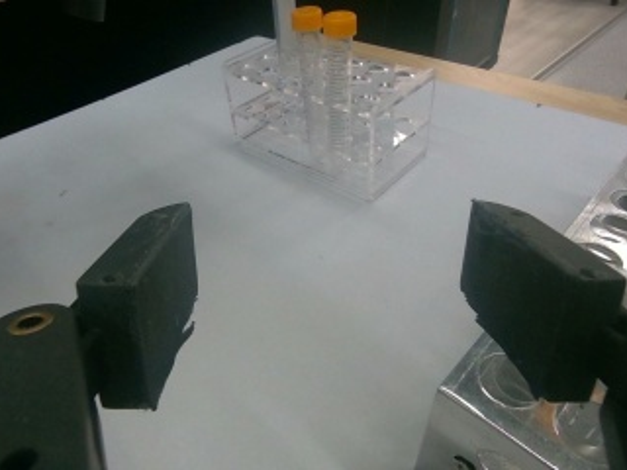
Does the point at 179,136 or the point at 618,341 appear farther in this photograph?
the point at 179,136

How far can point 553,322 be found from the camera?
76 millimetres

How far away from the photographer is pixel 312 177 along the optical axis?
35.1 cm

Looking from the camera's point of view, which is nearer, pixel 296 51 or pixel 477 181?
pixel 296 51

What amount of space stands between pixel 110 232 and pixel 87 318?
270 millimetres

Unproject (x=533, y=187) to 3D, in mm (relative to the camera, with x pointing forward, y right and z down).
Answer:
(324, 165, -36)

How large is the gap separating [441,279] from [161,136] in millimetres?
303

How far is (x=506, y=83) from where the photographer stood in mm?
501

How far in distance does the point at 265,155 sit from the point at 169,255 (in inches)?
11.95

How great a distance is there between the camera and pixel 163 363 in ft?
0.260

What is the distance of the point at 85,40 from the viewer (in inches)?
25.58

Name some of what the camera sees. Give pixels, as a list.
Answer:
- clear rack (375, 126)

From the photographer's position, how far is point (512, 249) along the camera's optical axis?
0.284 ft

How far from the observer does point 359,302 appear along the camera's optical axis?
0.254 meters

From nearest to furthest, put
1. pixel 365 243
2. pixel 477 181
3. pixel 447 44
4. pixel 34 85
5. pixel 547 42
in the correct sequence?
pixel 365 243 < pixel 477 181 < pixel 34 85 < pixel 447 44 < pixel 547 42

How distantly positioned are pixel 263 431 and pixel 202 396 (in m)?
0.037

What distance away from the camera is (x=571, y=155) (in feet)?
1.147

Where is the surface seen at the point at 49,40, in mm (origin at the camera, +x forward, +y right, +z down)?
(609, -388, -288)
